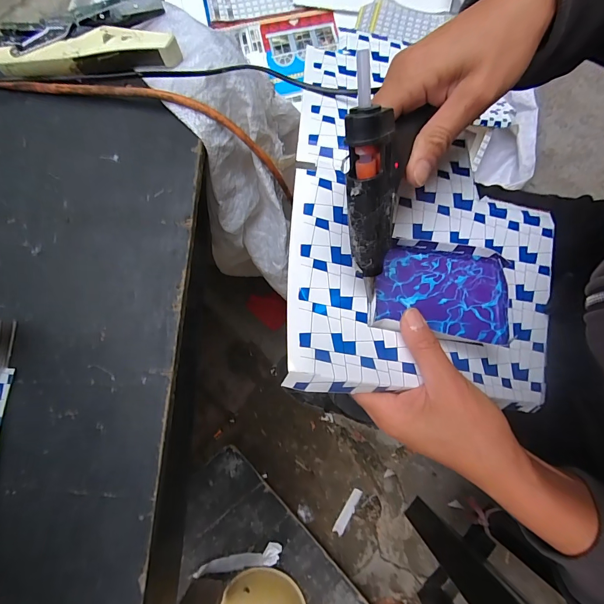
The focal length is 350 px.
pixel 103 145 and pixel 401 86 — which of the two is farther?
pixel 103 145

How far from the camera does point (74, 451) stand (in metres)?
0.287

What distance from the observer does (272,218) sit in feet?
1.465

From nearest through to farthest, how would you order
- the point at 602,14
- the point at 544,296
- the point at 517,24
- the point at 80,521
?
1. the point at 517,24
2. the point at 602,14
3. the point at 80,521
4. the point at 544,296

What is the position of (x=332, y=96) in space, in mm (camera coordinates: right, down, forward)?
(28, -185, 313)

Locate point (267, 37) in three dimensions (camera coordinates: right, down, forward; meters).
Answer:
(-0.088, -0.670, 0.883)

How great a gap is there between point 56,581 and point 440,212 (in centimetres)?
42.2

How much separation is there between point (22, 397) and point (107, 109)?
27.8cm

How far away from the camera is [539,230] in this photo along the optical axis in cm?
31.2

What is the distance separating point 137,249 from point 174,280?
0.045m

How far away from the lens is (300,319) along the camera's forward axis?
23.0 cm

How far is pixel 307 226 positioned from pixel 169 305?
14.0 centimetres

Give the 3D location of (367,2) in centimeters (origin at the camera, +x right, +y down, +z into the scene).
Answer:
(16.9, -77.2, 89.7)

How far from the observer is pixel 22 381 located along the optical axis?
29.7cm

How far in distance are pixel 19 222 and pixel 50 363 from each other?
0.135 metres

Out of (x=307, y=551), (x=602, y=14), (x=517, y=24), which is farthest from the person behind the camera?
(x=307, y=551)

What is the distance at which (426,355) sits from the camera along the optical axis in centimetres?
23.9

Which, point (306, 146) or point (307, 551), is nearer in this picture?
point (306, 146)

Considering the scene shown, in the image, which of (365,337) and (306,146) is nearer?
(365,337)

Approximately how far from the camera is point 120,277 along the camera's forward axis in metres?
0.308

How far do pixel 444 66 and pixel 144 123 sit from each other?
0.895 feet

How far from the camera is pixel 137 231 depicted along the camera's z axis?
315 millimetres

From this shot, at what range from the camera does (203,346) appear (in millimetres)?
792
